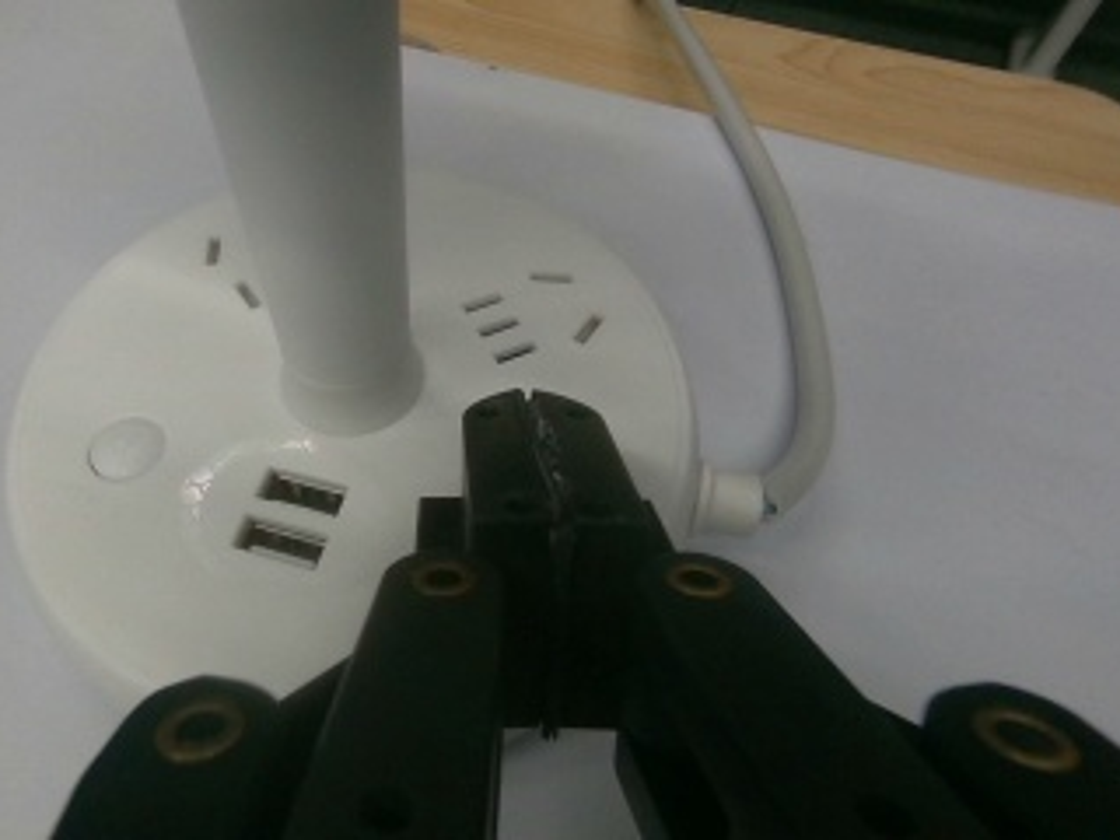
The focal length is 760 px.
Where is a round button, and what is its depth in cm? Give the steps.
Position in the image: (127, 449)
Edge pixels: (91, 467), (159, 432)
Span in the image = √((159 − 91)² + (467 − 432)²) = 76 px
Real span ≈ 1.2 cm
Depth = focal length × real span ÷ span in the image = 760 × 1.2 ÷ 76 = 12.0 cm
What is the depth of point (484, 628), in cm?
6.6
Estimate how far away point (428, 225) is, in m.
0.153
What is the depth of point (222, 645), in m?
0.105
